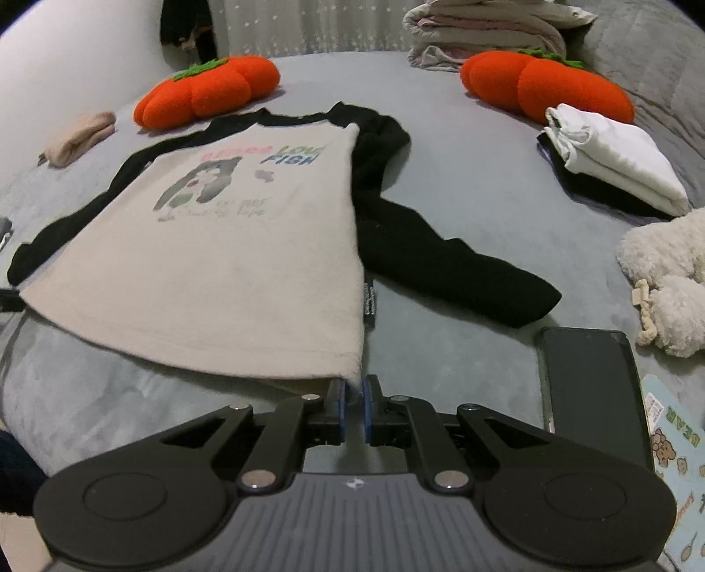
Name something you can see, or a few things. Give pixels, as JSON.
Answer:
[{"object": "bear-printed card", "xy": [678, 461]}]

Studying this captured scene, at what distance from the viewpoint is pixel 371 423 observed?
94 millimetres

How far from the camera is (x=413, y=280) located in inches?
8.88

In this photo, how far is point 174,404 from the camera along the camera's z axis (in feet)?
0.577

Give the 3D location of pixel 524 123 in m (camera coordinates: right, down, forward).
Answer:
(0.314, -0.336, 0.478)

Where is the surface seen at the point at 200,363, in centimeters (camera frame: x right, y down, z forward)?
(-8.9, 3.4, 17.4)

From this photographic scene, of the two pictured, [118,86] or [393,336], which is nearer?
[393,336]

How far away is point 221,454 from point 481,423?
6.6cm

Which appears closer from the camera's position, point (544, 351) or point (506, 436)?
point (506, 436)

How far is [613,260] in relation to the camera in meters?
0.247

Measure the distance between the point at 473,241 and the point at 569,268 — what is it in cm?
9.2

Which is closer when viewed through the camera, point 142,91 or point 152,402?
point 152,402

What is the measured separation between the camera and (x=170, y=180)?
1.207ft

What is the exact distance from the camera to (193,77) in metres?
0.571

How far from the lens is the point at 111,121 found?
67.8 centimetres

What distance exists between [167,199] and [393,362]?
32.5 cm

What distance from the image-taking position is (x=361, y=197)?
28.3 cm

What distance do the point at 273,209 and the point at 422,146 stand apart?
0.237 m
